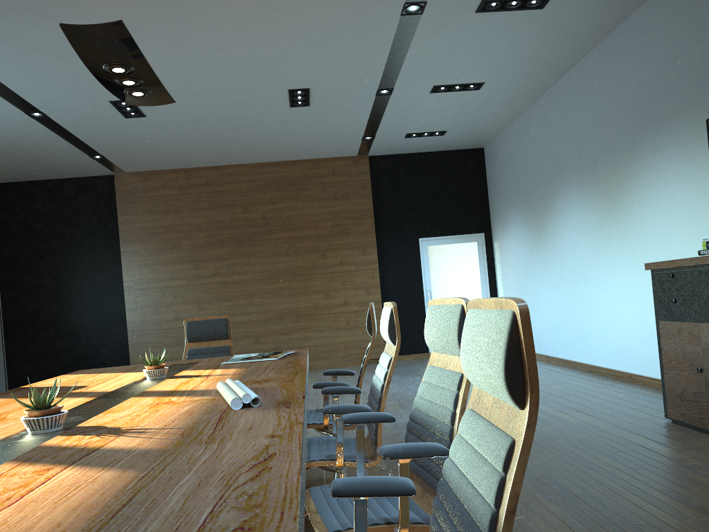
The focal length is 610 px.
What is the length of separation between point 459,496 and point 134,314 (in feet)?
33.1

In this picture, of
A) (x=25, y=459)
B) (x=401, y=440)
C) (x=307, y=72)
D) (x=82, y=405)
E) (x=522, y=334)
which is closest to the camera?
(x=522, y=334)

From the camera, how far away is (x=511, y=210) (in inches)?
394

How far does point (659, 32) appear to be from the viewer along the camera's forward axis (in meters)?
5.61

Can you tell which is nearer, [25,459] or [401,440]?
[25,459]

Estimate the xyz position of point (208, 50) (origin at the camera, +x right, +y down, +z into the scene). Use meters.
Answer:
(-1.43, -2.39, 6.01)

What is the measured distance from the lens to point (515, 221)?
986 cm

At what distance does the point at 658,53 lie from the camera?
5.65m

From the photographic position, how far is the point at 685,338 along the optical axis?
4.41 m

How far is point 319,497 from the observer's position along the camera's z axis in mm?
2291

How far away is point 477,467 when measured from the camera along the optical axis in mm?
1248

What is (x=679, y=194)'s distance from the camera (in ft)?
18.1

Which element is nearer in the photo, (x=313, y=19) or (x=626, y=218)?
(x=313, y=19)

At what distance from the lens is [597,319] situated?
7322 mm

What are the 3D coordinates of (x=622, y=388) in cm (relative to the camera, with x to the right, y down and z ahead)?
(274, 97, 629)

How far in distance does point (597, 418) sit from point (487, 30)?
387 centimetres

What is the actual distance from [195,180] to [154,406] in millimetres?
8816

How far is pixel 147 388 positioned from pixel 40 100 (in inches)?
208

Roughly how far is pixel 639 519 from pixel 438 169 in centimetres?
885

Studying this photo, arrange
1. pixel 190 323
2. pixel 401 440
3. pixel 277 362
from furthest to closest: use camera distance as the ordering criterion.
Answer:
pixel 190 323 > pixel 401 440 > pixel 277 362

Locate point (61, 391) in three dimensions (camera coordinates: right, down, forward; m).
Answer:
(-1.58, 0.52, 3.31)

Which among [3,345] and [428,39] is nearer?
[428,39]

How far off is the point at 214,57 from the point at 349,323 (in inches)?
222
